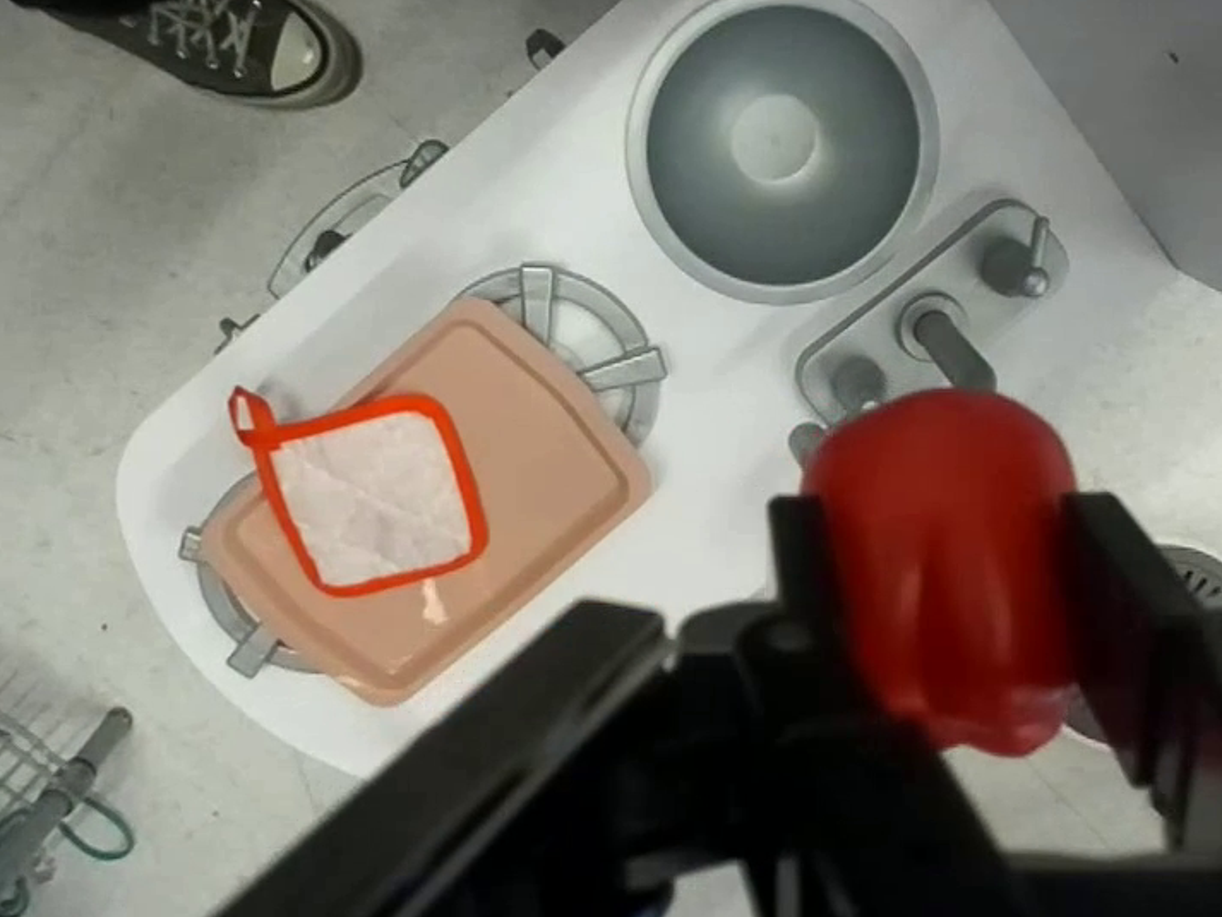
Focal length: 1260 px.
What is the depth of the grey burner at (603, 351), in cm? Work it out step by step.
Physical size ≈ 10.7 cm
Edges: (506, 270), (658, 398)
Size in pixels = √((658 − 506)² + (398 − 270)²) = 199 px
Distance = focal length × physical size ÷ size in pixels = 1260 × 10.7 ÷ 199 = 67.7 cm
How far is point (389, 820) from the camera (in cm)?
9.8
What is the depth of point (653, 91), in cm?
65.0
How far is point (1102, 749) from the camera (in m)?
1.297
